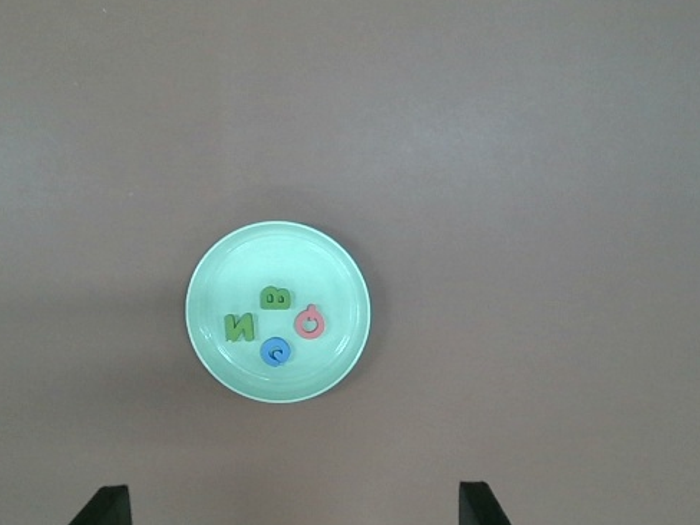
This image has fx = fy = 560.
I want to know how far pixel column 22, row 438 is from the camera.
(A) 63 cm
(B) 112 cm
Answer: A
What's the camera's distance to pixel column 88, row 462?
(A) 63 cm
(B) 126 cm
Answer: A
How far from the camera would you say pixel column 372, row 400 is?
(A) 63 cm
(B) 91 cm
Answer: A
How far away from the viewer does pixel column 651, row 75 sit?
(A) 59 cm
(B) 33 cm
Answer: A
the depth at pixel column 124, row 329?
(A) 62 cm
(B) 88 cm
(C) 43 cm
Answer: A
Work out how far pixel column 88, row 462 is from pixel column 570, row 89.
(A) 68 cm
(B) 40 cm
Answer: A
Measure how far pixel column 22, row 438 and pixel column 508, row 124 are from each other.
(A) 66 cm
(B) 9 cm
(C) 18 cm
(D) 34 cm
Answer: A
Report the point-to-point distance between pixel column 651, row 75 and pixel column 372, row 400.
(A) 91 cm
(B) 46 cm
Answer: B
